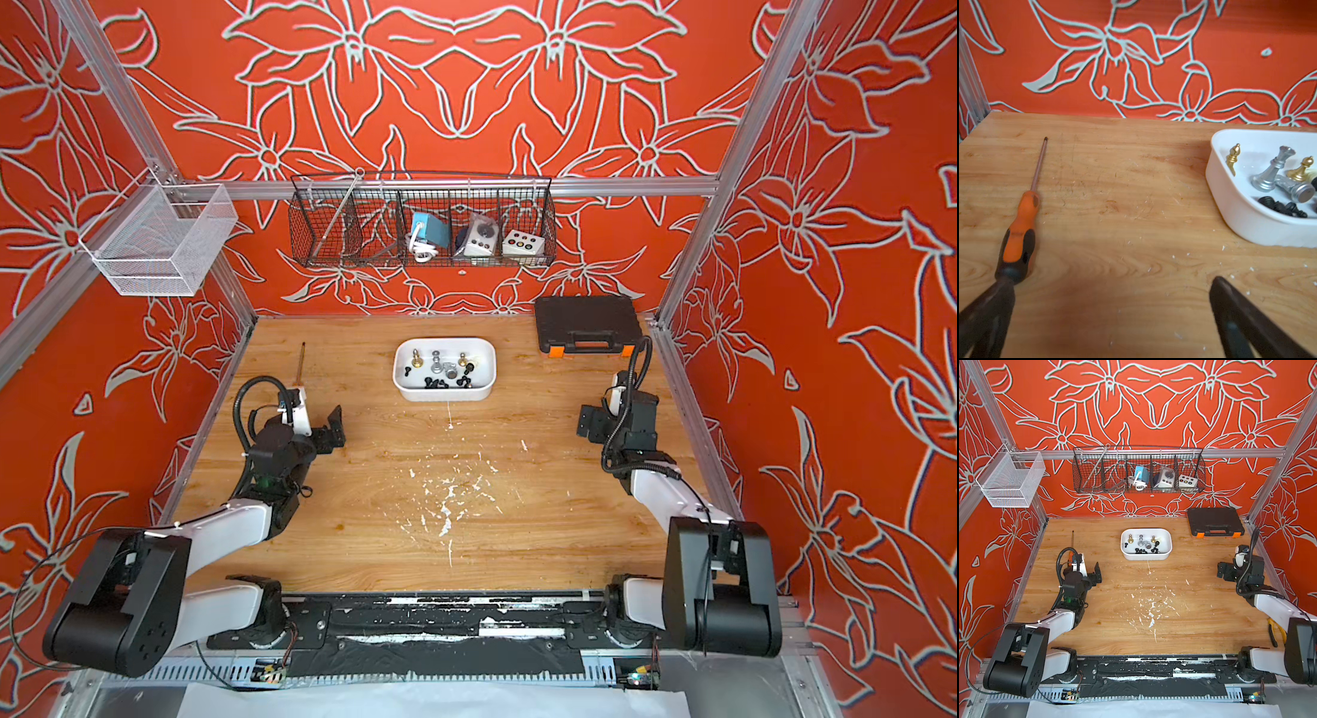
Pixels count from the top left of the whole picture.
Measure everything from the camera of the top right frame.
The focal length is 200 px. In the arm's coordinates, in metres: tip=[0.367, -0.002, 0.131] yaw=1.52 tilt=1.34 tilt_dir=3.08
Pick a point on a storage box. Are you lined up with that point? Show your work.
Storage box: pixel (1224, 198)
Where the gripper would land if it went straight down: (1106, 349)
Error right in the picture: about 0.145 m
Error up in the picture: about 0.135 m
Picture right, in the arm's axes = (cos(yaw), sin(yaw)) = (cos(1.52), sin(1.52)) = (0.051, 0.999)
Picture up, in the arm's axes = (-sin(yaw), cos(yaw)) = (-0.999, 0.051)
Move = error right * picture right + error up * picture up = 0.145 * (0.051, 0.999) + 0.135 * (-0.999, 0.051) = (-0.127, 0.152) m
Target = tip + move = (0.367, -0.002) + (-0.127, 0.152) = (0.240, 0.150) m
Length of the move = sqrt((-0.127)^2 + 0.152^2) = 0.198 m
Lined up (within 0.02 m)? 0.198 >= 0.02, so no
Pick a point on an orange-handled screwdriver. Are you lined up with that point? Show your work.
Orange-handled screwdriver: pixel (1020, 236)
Where the gripper would land if it went straight down: (1106, 349)
Error right in the picture: about -0.093 m
Error up in the picture: about 0.080 m
Picture right, in the arm's axes = (cos(yaw), sin(yaw)) = (cos(1.52), sin(1.52)) = (0.051, 0.999)
Picture up, in the arm's axes = (-sin(yaw), cos(yaw)) = (-0.999, 0.051)
Move = error right * picture right + error up * picture up = -0.093 * (0.051, 0.999) + 0.080 * (-0.999, 0.051) = (-0.085, -0.089) m
Target = tip + move = (0.367, -0.002) + (-0.085, -0.089) = (0.282, -0.091) m
Length of the move = sqrt((-0.085)^2 + (-0.089)^2) = 0.123 m
Lined up (within 0.02 m)? 0.123 >= 0.02, so no
